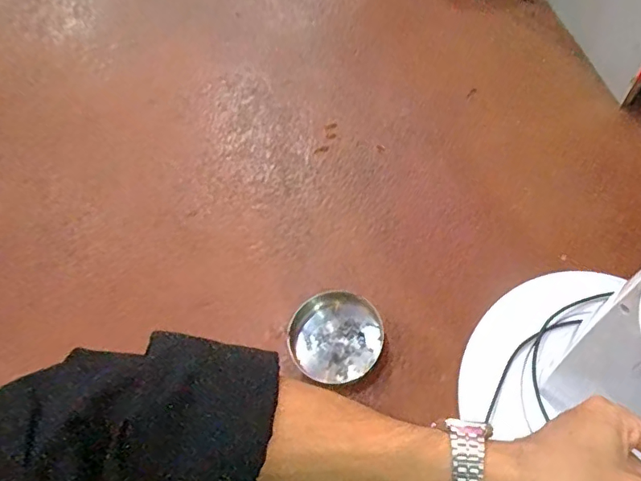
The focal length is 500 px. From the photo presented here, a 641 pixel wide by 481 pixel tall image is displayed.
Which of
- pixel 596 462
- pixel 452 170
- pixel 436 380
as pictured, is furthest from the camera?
pixel 452 170

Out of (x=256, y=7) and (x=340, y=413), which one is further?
(x=256, y=7)

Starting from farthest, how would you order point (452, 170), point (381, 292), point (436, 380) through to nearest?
1. point (452, 170)
2. point (381, 292)
3. point (436, 380)

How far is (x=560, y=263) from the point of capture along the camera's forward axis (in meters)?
0.67

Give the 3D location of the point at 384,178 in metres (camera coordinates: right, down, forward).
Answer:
(0.103, -0.098, 0.777)

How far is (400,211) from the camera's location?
747mm

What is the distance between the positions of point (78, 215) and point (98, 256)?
0.08 m

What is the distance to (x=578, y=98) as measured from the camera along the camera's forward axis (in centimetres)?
79.5

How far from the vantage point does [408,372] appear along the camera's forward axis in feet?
2.10

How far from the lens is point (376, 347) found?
652 millimetres

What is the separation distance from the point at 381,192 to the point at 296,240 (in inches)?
5.88

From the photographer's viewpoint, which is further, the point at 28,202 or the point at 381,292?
the point at 28,202

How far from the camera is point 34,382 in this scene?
0.29 m

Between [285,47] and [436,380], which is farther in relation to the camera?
[285,47]

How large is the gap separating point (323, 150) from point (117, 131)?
0.37m

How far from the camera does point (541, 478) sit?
0.25 meters

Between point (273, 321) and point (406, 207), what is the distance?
0.842ft

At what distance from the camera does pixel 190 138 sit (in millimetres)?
885

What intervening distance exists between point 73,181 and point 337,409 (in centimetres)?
79.0

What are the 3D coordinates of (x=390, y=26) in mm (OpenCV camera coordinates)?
(135, -409, 940)

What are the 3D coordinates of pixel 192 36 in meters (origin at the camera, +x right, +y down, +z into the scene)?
(-0.239, -0.391, 1.002)

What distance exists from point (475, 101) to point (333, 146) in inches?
10.32

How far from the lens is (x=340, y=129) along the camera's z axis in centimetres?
82.9
